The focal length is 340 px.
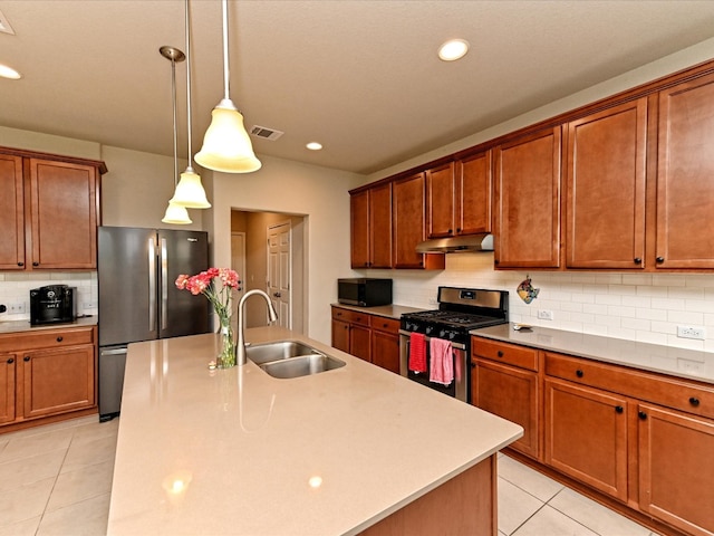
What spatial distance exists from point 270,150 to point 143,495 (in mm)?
3524

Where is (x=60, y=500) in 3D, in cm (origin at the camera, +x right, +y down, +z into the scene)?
(-182, 143, 210)

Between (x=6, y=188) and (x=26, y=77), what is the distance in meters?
1.16

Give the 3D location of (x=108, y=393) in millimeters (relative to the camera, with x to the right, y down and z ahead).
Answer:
(-2305, 1166, 3188)

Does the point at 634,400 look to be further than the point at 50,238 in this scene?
No

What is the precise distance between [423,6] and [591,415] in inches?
95.5

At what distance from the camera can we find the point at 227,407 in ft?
4.42

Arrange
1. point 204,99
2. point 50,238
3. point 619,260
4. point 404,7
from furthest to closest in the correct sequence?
point 50,238
point 204,99
point 619,260
point 404,7

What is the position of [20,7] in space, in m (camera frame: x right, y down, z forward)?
(-1.65, -1.28, 1.69)

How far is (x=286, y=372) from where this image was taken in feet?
7.00

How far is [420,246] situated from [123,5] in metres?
2.77

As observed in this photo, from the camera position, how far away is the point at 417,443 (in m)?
1.08

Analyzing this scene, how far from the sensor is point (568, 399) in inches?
83.8

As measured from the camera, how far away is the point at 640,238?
6.68ft

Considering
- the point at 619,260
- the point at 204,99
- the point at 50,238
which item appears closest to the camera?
the point at 619,260

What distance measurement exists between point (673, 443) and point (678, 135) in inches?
64.2

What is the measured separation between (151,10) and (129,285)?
2.37 m

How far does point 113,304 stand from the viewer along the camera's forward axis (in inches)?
125

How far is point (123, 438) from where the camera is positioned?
112 cm

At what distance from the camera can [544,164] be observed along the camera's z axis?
8.22ft

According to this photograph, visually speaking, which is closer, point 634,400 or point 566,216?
point 634,400

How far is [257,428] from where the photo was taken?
1176 mm

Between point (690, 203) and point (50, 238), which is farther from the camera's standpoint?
point (50, 238)
